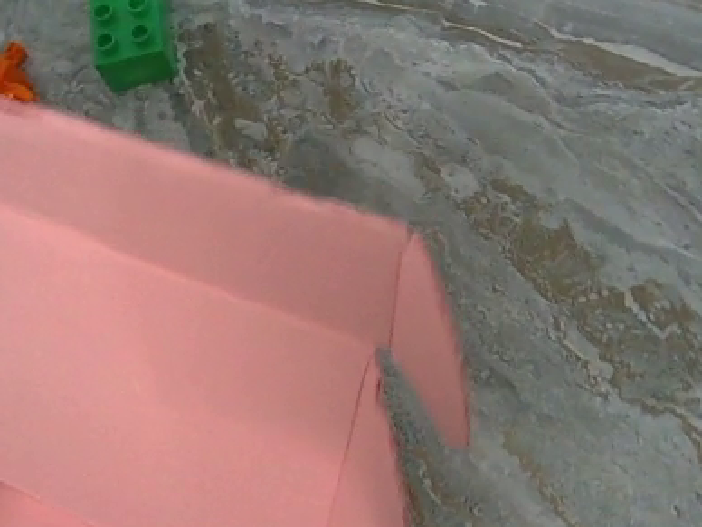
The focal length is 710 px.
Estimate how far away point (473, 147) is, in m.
0.29
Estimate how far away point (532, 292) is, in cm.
27.2
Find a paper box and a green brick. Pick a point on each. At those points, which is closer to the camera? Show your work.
Paper box: pixel (132, 334), depth ≈ 18.4 cm
Green brick: pixel (132, 42), depth ≈ 30.7 cm
Comparison: 18.4 < 30.7
Answer: paper box
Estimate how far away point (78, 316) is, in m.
0.19
